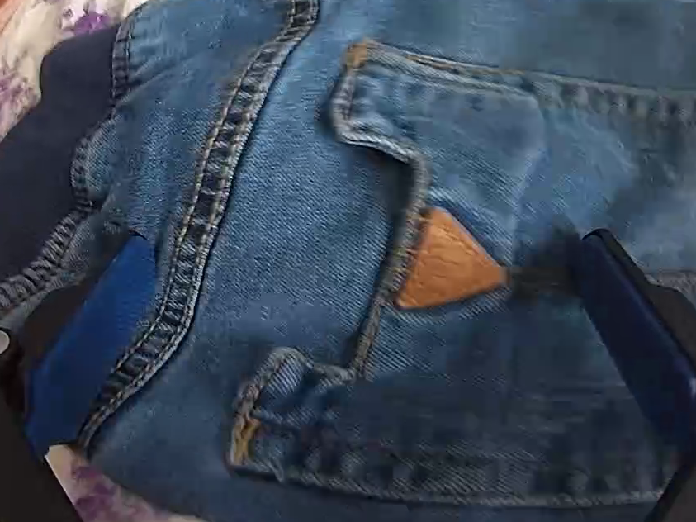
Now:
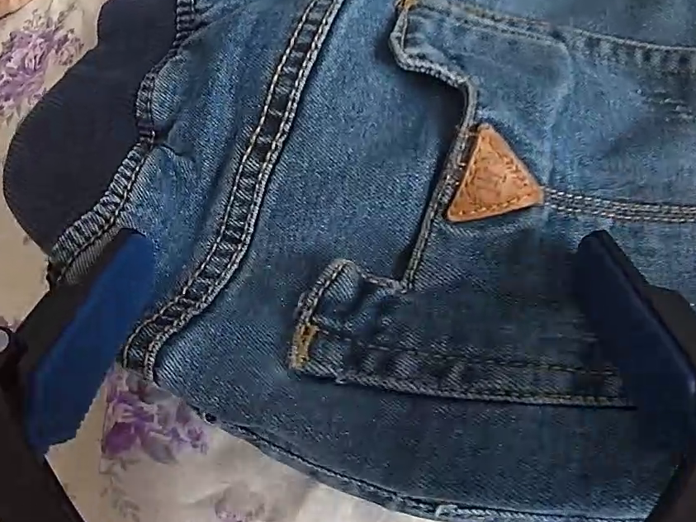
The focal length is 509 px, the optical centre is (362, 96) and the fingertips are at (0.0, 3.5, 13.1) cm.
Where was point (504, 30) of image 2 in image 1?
[467, 85]
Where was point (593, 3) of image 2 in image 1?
[569, 44]
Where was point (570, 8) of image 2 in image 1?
[544, 51]
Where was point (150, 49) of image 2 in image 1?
[87, 108]
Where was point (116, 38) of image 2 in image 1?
[56, 96]
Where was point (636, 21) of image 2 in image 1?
[619, 63]
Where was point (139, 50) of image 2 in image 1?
[77, 110]
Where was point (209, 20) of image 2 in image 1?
[144, 77]
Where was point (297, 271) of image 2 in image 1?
[239, 358]
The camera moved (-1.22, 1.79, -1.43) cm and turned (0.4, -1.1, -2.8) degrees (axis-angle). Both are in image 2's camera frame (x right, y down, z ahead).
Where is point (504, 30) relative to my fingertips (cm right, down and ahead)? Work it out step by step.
Match in image 1: (467, 85)
Lens distortion: small
Corrected for the turn = (467, 85) rotated by (-0.4, 1.1, 2.8) degrees = (478, 94)
Parallax in y = 94 − 30 = 64 px
Pixels from centre = 94 − 96 = -2 px
Depth = (focal length × move down − pixels from centre × move ahead) / parallax = (509 × 1.79 − (-2) × (-1.43)) / 64 = (911.11 − 2.86) / 64 = 908.25 / 64 = 14.2 cm
Right of the camera ≈ 4.1 cm
Down from the camera ≈ -1.9 cm
Offset = (right, down, depth) − fingertips = (4.1, -1.9, 14.2) − (0.0, 3.5, 13.1) = (4.1, -5.4, 1.1) cm
If I closed now, would that point be between the fingertips? no
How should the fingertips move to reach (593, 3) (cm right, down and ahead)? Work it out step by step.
Match in image 1: (569, 44)
Lens distortion: too large to triangulate
Depth ≈ 14.4 cm
Right of the camera ≈ 7.1 cm
Down from the camera ≈ -2.9 cm
Offset = (right, down, depth) − fingertips = (7.1, -2.9, 14.4) − (0.0, 3.5, 13.1) = (7.1, -6.4, 1.3) cm
If I closed now, would that point be between the fingertips? no
